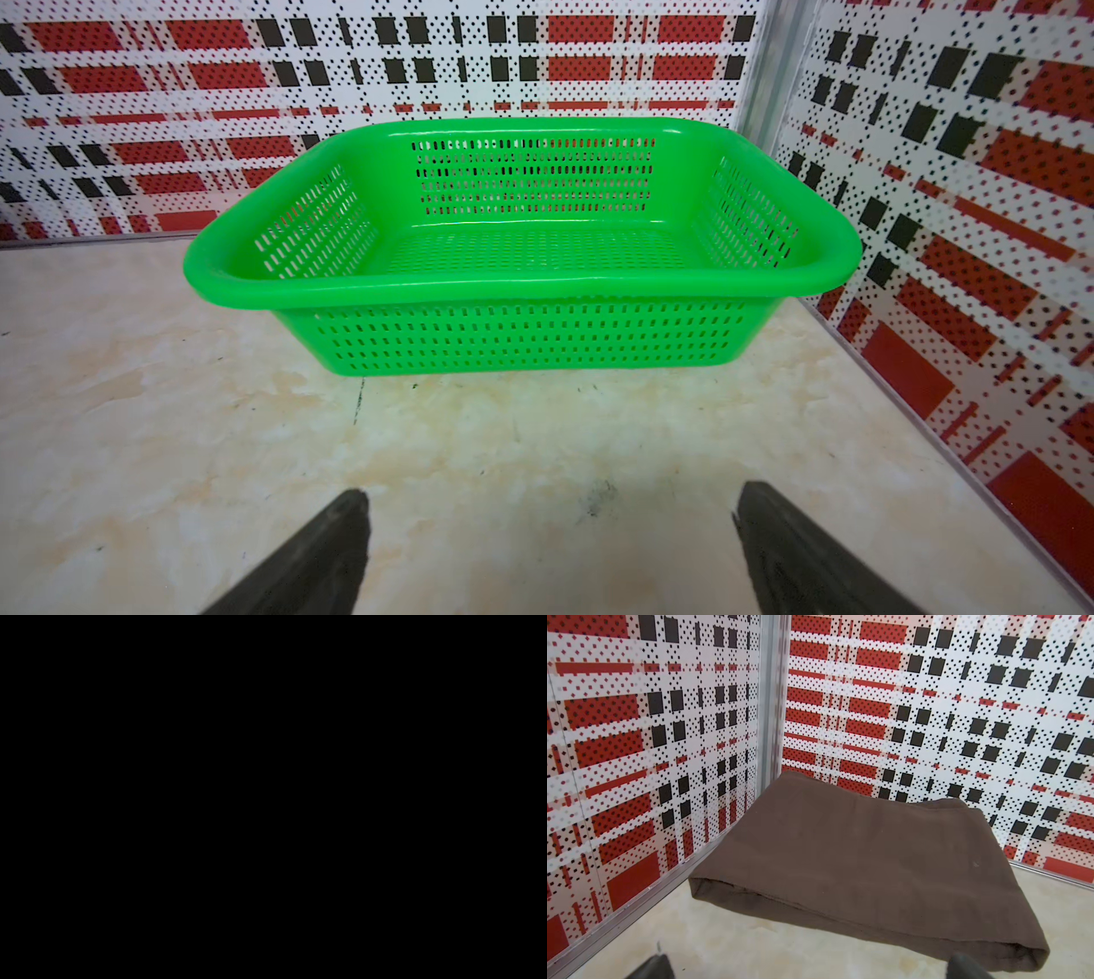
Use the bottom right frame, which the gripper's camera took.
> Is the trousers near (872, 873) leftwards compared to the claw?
No.
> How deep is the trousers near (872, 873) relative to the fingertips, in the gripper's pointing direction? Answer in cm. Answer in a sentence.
The forward distance from the fingertips along the approach axis to the trousers near (872, 873) is 20.0 cm.
